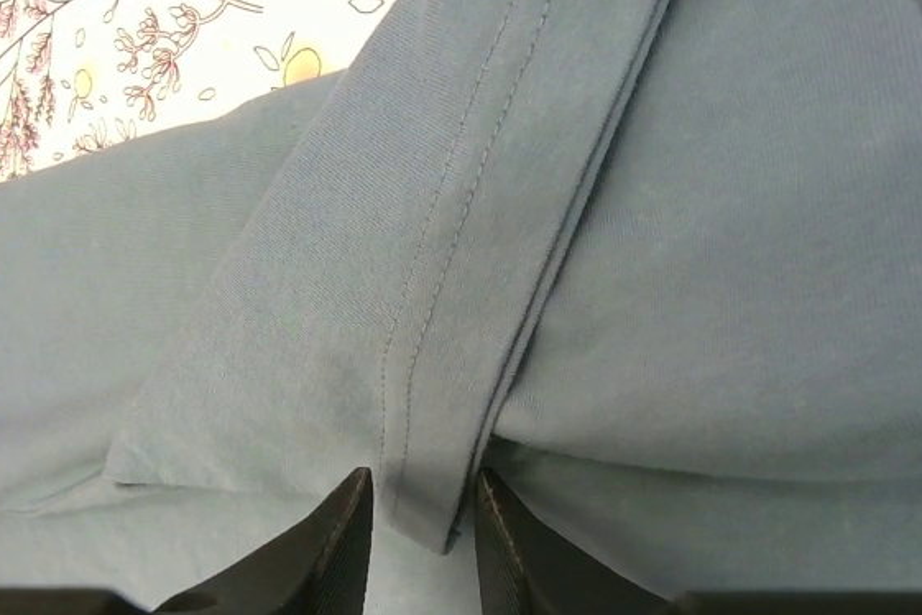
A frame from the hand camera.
[request] Is the cloth at pixel (615, 252) leftward or rightward of the gripper?
A) right
B) left
[reply] A
[request] Estimate depth: the cloth at pixel (615, 252).
A) 0.08 meters
B) 0.25 meters
C) 0.17 meters
D) 0.12 meters
[reply] D
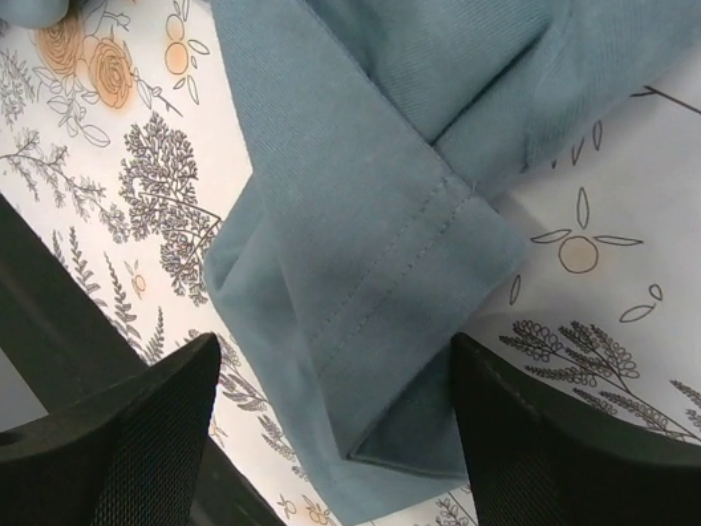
[request] Is the blue cloth at pixel (400, 80) leftward or rightward of the gripper?
A) right
B) left
[reply] A
[request] Estimate depth: the blue cloth at pixel (400, 80).
A) 0.50 meters
B) 0.05 meters
C) 0.11 meters
D) 0.23 meters
[reply] C
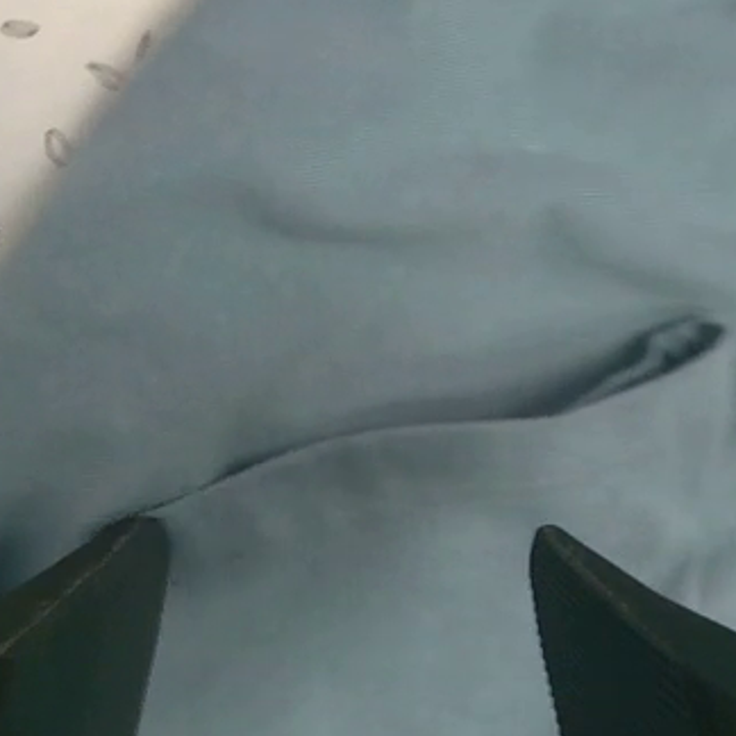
[request] Is the blue cloth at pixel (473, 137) leftward or rightward of the gripper?
A) right
B) left
[reply] A
[request] Estimate depth: the blue cloth.
A) 0.16 meters
B) 0.04 meters
C) 0.07 meters
D) 0.02 meters
[reply] A
